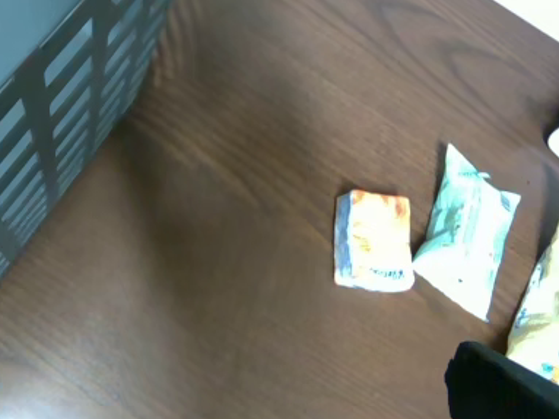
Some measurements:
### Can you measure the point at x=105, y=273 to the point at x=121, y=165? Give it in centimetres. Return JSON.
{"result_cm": 8.3}

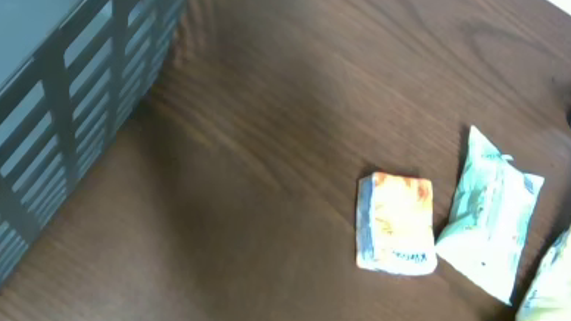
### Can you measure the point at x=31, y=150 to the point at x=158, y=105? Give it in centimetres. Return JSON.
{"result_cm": 21.4}

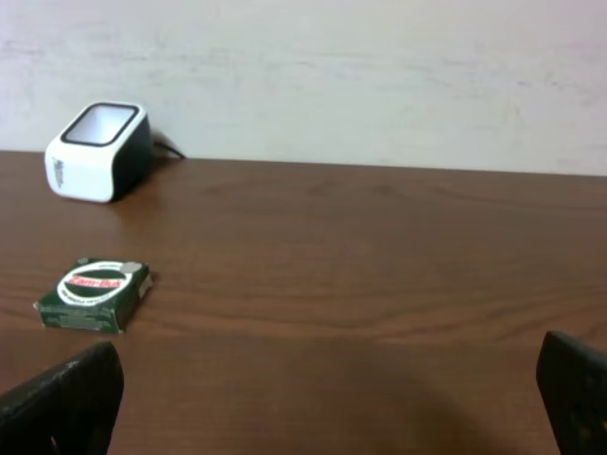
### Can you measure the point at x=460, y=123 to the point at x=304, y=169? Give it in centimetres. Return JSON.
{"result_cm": 23.5}

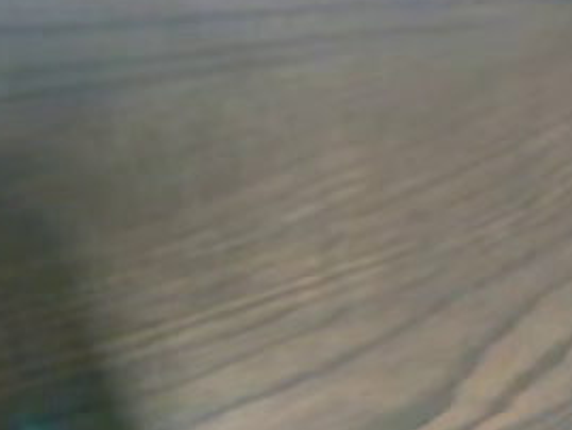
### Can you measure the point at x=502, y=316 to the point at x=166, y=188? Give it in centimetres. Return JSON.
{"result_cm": 16.6}

